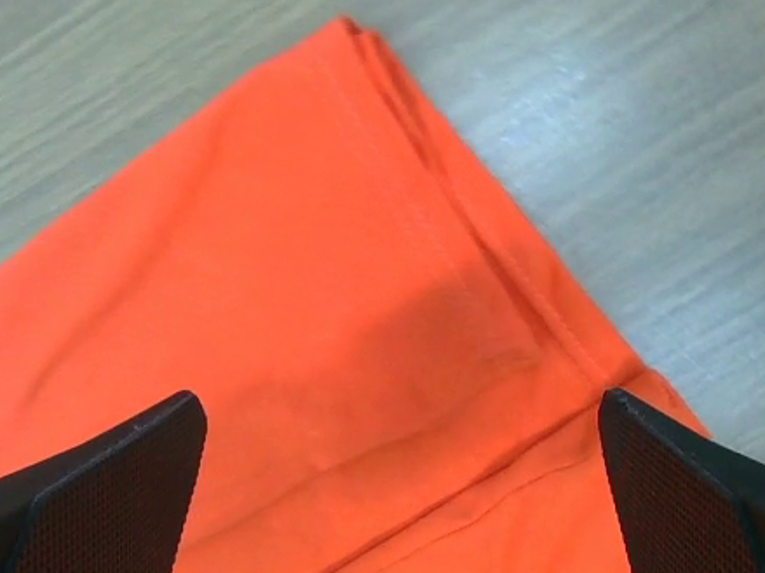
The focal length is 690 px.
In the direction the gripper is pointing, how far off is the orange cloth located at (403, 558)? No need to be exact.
Something like 1 centimetre.
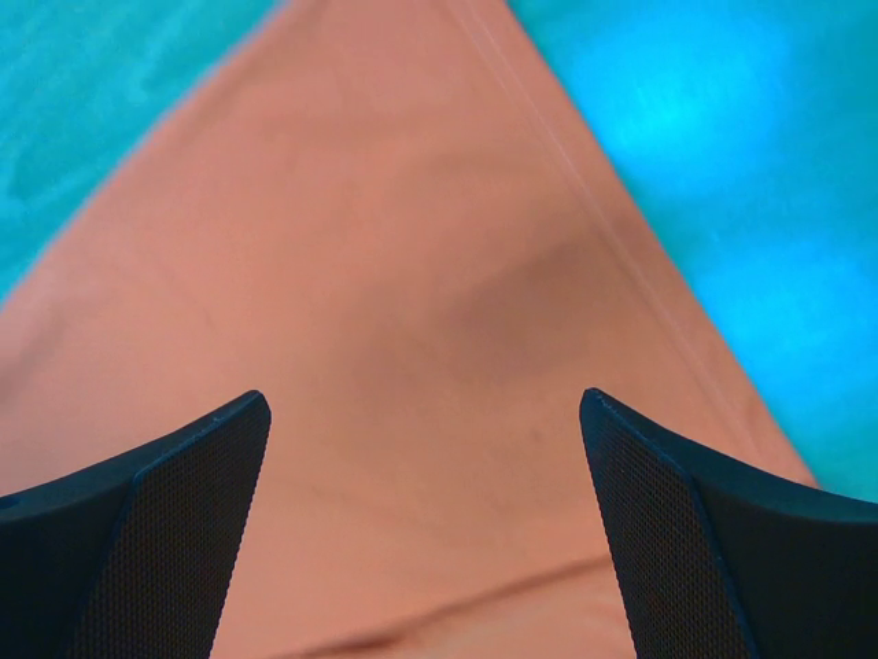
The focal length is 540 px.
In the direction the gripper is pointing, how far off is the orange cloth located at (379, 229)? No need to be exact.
Something like 11 centimetres.
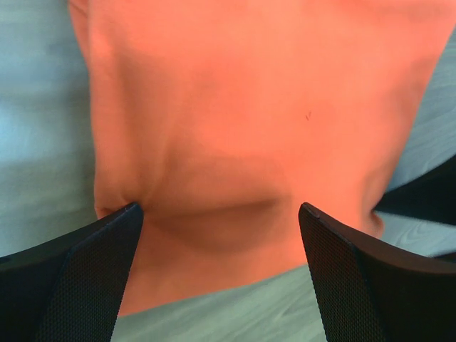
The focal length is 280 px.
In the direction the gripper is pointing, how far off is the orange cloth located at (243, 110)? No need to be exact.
Something like 5 centimetres.
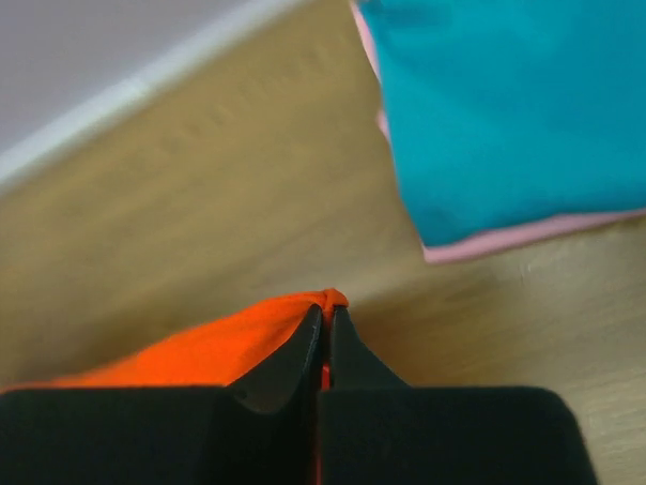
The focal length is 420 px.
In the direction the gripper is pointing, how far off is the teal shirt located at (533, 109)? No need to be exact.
Something like 14 centimetres.
